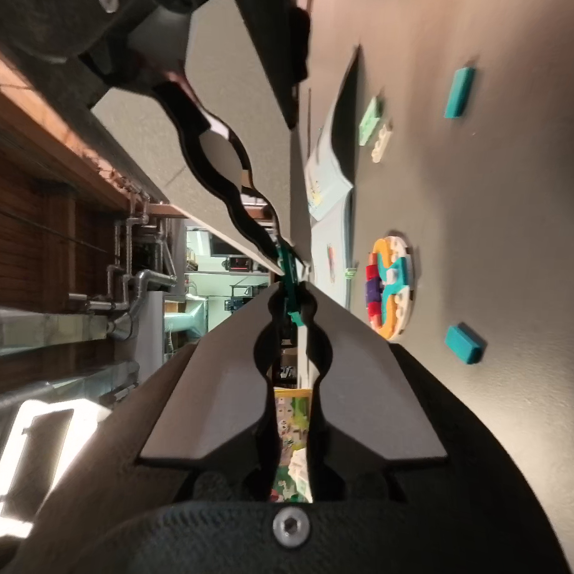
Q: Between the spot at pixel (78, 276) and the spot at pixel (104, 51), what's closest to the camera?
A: The spot at pixel (104, 51).
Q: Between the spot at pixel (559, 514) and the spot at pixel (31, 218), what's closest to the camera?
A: The spot at pixel (559, 514).
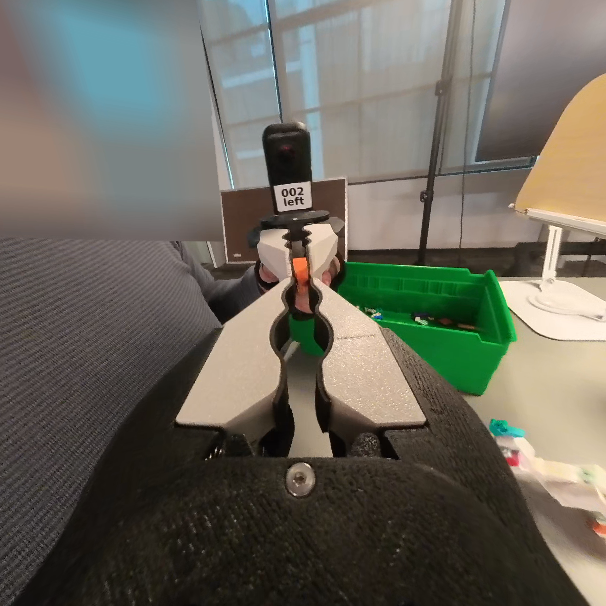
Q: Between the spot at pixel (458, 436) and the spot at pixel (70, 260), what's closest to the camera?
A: The spot at pixel (458, 436).
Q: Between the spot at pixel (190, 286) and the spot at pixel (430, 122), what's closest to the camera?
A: The spot at pixel (190, 286).
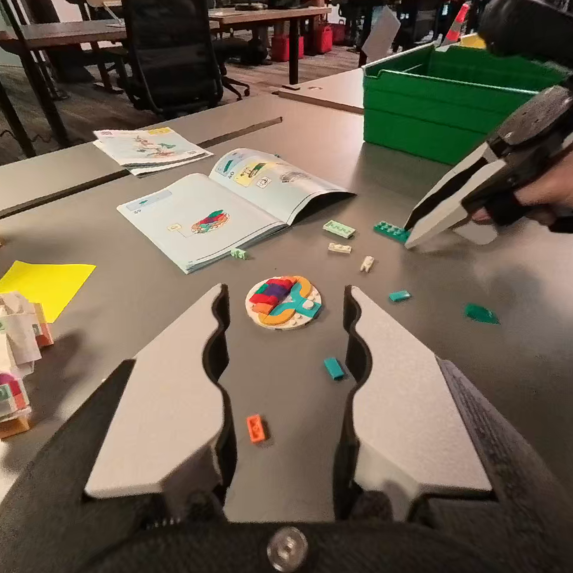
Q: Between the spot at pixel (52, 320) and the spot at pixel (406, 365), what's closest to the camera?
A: The spot at pixel (406, 365).
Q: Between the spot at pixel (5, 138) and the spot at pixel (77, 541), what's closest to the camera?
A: The spot at pixel (77, 541).
